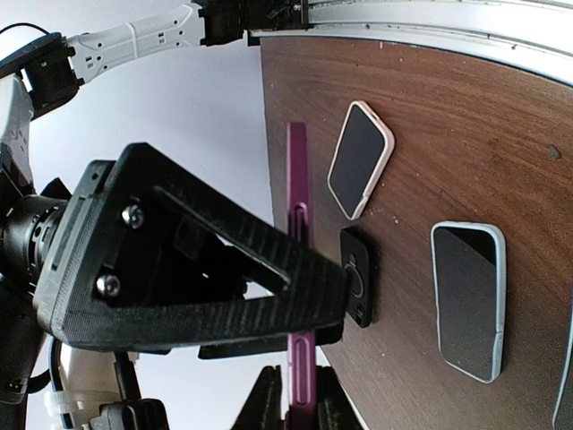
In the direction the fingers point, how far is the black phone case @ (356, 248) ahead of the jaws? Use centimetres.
29.1

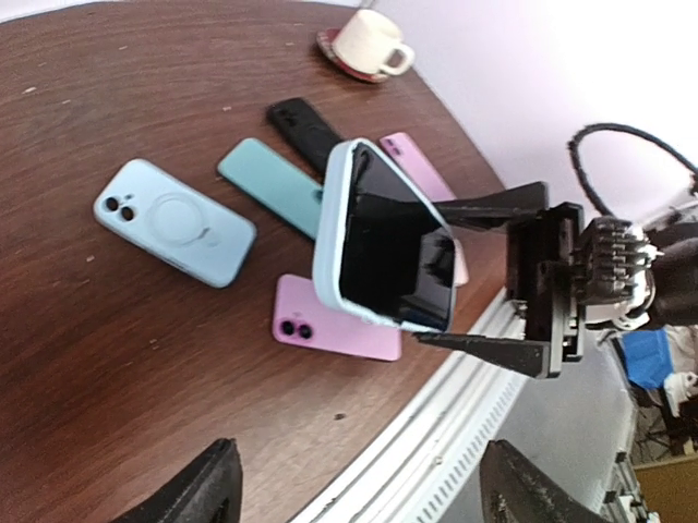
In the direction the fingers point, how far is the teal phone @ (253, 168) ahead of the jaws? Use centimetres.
33.6

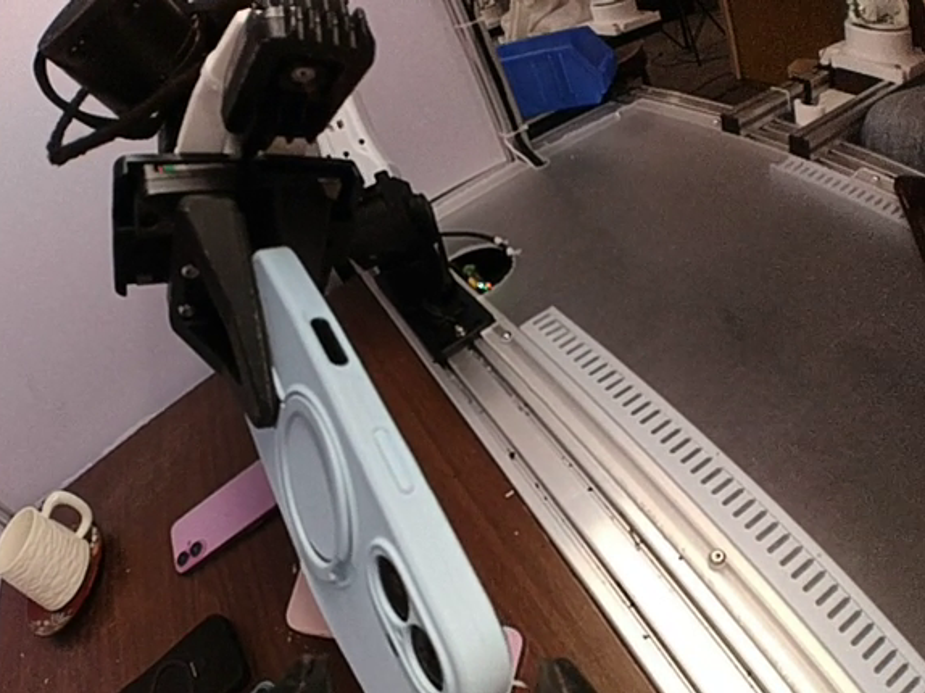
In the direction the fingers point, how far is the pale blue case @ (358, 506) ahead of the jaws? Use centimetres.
4.0

